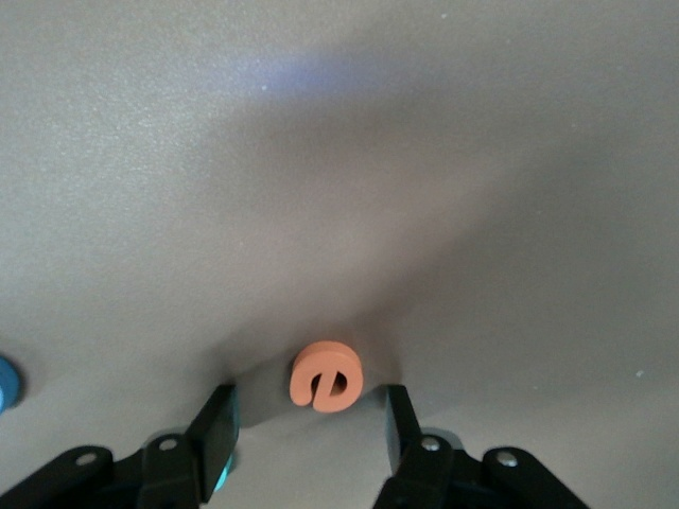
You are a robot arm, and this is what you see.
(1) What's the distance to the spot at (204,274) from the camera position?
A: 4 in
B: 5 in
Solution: B
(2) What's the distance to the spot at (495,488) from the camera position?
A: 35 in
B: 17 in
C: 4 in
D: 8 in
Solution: C
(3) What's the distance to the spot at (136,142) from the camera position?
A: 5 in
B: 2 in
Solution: A
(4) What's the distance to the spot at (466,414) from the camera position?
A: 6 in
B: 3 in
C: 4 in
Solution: A
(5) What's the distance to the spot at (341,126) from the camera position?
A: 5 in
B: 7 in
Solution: A
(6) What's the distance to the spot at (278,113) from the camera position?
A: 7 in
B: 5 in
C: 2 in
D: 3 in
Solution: B
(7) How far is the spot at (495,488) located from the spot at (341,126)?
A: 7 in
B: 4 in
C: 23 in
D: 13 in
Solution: B
